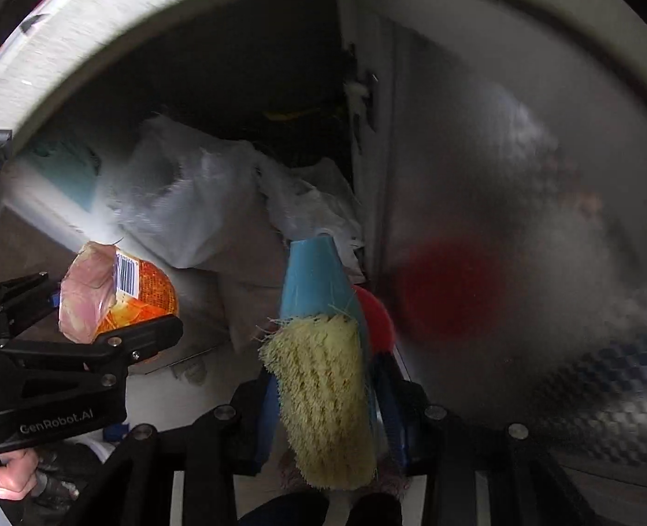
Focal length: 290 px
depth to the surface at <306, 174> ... 0.44 metres
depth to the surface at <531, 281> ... 0.11 metres
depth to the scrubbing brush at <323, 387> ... 0.08 metres
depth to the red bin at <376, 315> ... 0.49 metres
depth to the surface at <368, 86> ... 0.19 metres
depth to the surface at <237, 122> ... 0.41 metres
